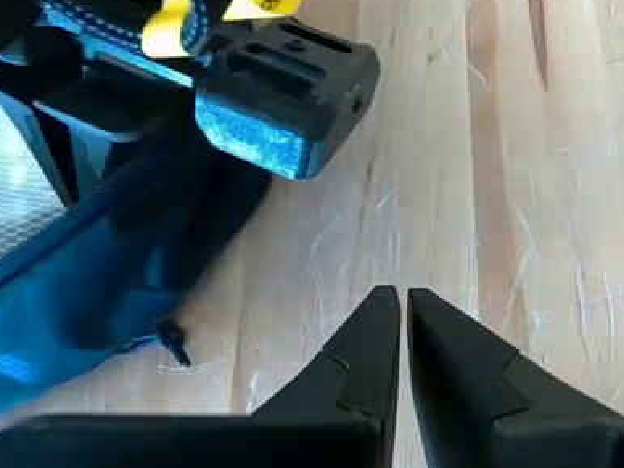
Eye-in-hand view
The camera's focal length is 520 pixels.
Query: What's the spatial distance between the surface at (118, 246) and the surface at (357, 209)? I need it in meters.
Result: 0.08 m.
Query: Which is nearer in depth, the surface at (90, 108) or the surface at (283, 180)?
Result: The surface at (90, 108).
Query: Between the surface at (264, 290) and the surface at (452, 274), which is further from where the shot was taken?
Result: The surface at (264, 290).
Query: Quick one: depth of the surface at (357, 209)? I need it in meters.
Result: 0.19 m.
